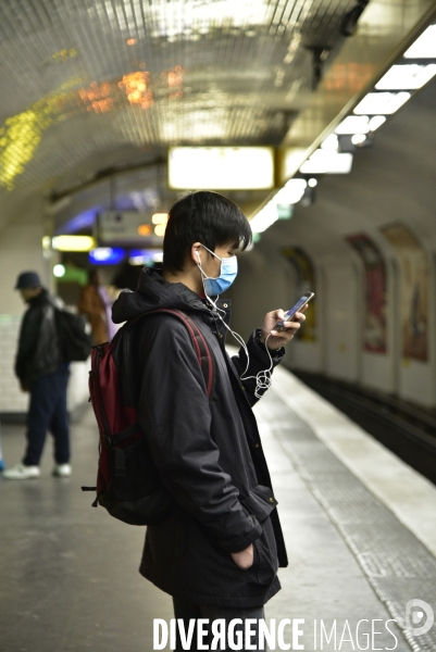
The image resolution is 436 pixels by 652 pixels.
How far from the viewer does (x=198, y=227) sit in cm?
224

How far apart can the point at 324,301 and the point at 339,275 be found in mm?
1802

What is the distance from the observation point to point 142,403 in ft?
6.95

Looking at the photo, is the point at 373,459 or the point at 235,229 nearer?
the point at 235,229

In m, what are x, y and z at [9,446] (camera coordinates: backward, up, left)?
(-8.72, -1.21, 2.11)

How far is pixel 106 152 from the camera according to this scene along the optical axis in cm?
1244

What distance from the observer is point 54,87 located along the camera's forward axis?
7562mm

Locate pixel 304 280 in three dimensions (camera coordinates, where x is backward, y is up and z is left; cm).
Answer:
(-2502, 131, -252)

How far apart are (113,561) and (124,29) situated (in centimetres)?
421

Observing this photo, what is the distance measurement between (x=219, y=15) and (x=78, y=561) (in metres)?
4.45

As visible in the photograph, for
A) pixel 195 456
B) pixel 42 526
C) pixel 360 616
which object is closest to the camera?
pixel 195 456

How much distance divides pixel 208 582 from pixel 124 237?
13.3 metres

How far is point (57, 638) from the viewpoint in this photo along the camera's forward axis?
3.57 m

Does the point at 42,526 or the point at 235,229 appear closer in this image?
the point at 235,229

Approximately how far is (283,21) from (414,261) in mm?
8708

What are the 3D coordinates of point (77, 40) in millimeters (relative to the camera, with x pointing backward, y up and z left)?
(-6629, 2194, 1078)

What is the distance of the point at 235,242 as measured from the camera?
2.30m

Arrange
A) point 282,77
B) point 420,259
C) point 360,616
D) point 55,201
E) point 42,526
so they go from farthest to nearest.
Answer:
point 420,259 → point 55,201 → point 282,77 → point 42,526 → point 360,616

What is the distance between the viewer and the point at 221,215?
225cm

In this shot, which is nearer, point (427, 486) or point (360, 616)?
point (360, 616)

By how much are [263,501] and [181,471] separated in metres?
0.30

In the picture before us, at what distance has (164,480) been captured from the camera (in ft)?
6.88

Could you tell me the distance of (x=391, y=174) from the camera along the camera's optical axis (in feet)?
40.6
